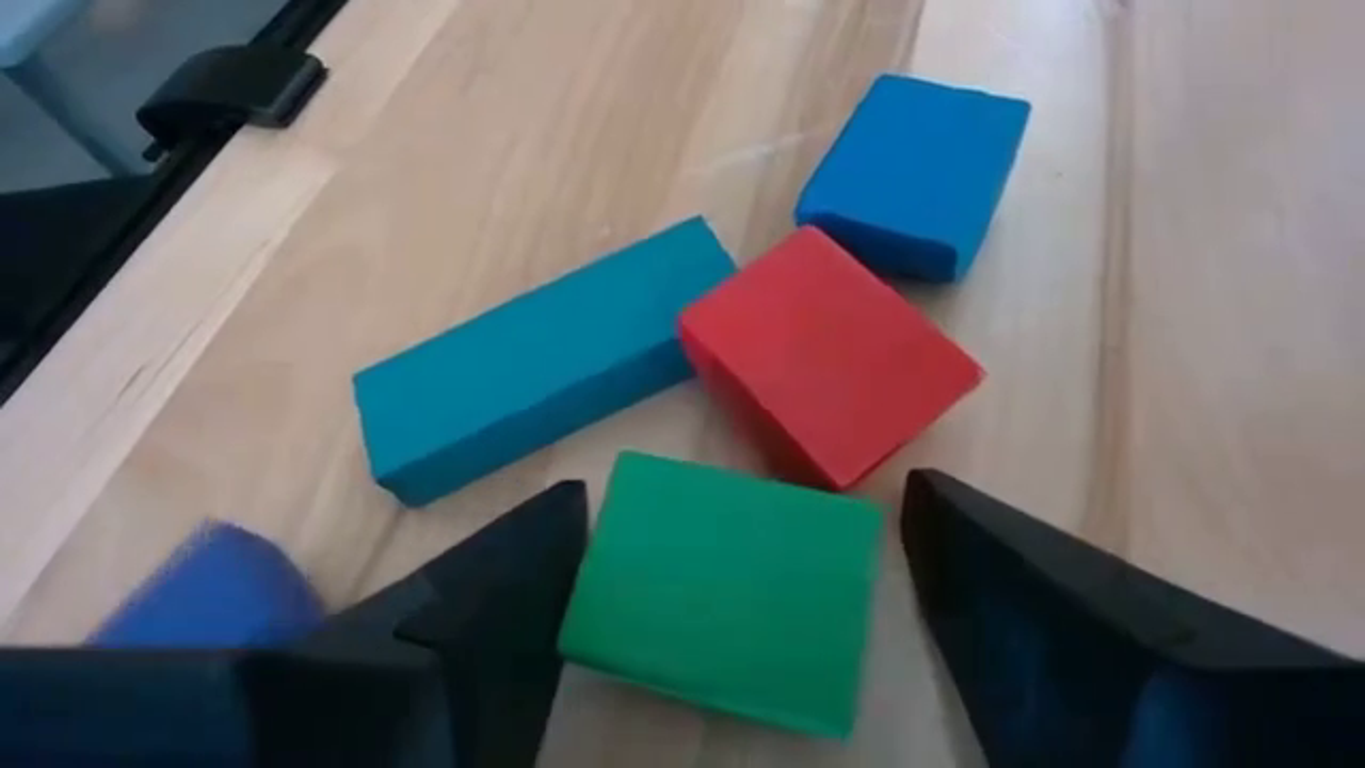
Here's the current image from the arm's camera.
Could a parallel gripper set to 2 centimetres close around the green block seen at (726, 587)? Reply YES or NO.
NO.
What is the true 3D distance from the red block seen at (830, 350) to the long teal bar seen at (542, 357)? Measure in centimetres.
Approx. 4.5 centimetres.
